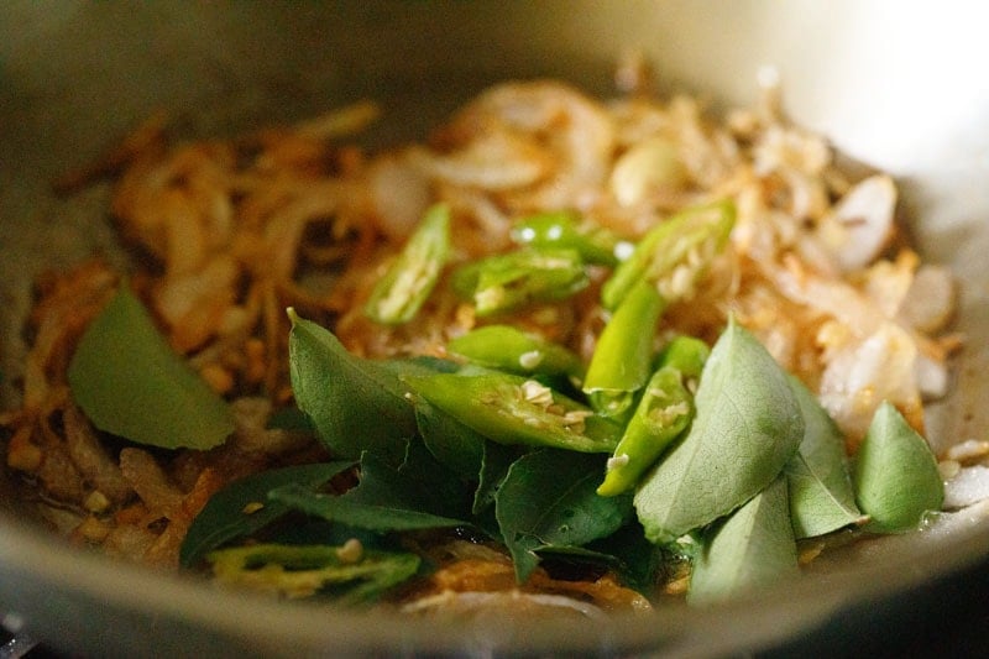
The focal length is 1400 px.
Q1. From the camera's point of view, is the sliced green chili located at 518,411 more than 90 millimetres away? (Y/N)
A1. Y.

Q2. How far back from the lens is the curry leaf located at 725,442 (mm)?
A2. 212 millimetres.

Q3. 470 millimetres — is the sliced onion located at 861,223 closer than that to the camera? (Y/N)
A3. Y.

